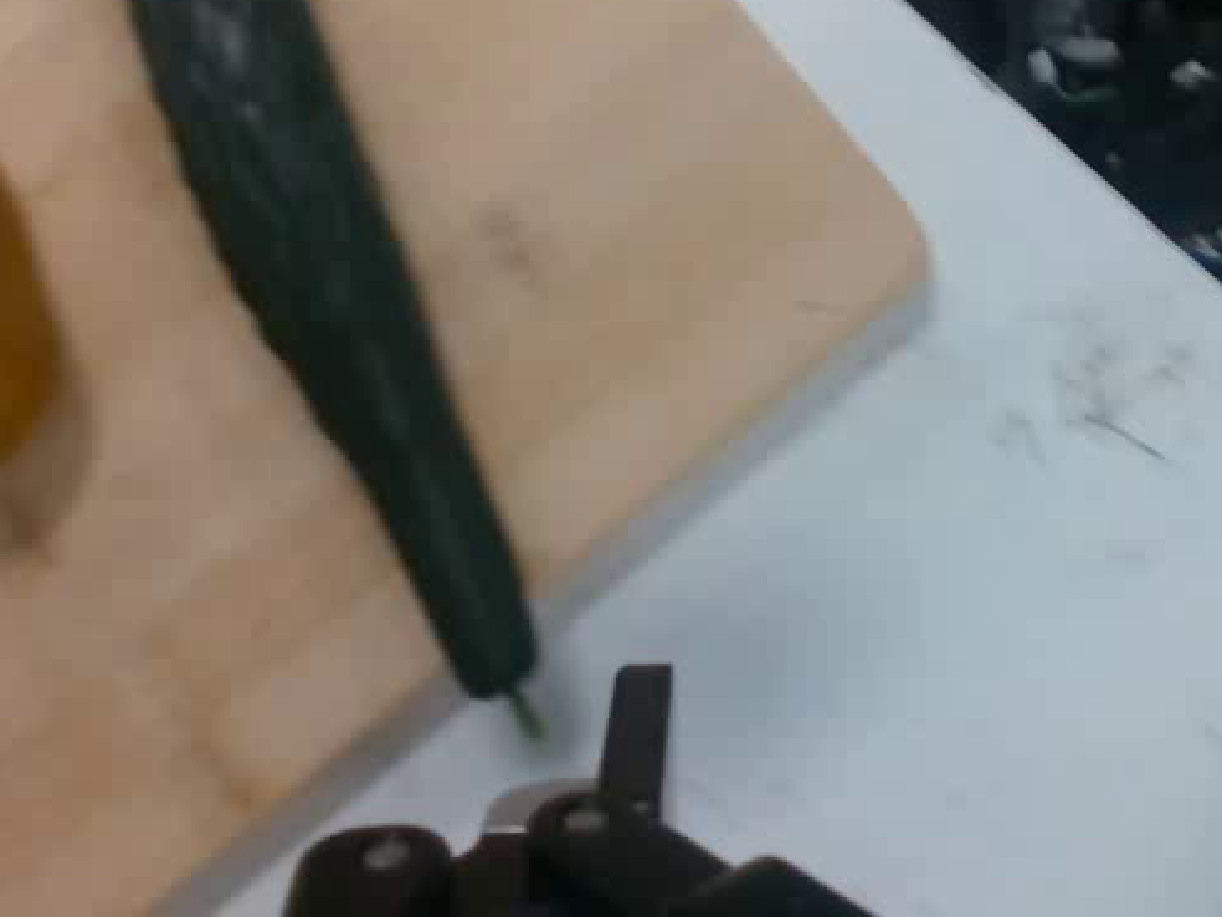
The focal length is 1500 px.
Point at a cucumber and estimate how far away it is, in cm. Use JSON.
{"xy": [301, 242], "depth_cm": 30.0}
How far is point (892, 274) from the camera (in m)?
0.314
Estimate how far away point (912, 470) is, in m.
0.315
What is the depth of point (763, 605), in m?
0.317
